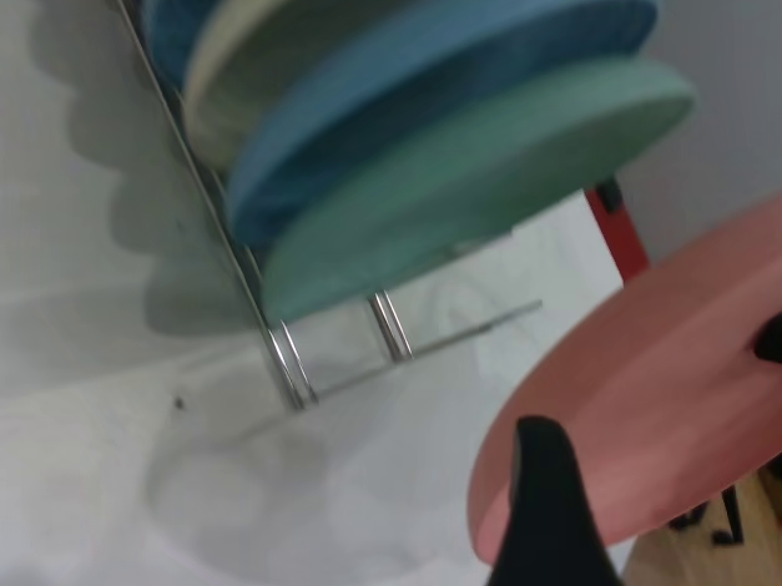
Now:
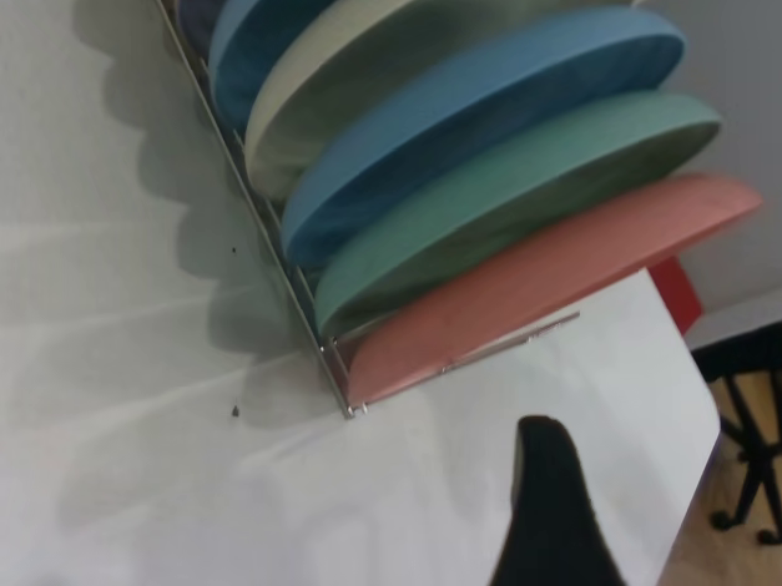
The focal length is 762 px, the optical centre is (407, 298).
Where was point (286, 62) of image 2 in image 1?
[232, 12]
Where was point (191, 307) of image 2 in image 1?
[125, 285]
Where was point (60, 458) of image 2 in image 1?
out of view
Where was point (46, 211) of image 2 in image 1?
out of view
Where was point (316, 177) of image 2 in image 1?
[264, 142]
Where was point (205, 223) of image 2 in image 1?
[144, 195]
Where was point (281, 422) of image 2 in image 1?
[224, 413]
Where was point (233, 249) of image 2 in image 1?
[176, 225]
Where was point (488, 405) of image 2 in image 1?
[449, 399]
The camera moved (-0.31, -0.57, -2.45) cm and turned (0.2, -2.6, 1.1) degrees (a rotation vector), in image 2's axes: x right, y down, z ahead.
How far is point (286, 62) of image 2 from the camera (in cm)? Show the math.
In image 1: (232, 12)
Lens distortion: small
With the camera's turn undone = (232, 12) rotated by (-0.2, 2.6, -1.1) degrees = (263, 21)
Shift in y = 21 - 62 = -41 px
Pixels from centre = 21 - 298 = -277 px
Depth = (focal length * move down - pixels from centre * move ahead) / shift = (762 * (-0.57) - (-277) * (-2.45)) / (-41) = (-434.34 - 678.65) / (-41) = -1112.99 / (-41) = 27.1 cm
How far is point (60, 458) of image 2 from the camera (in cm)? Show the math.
In image 1: out of view, so can't triangulate
Estimated depth: about 26.4 cm
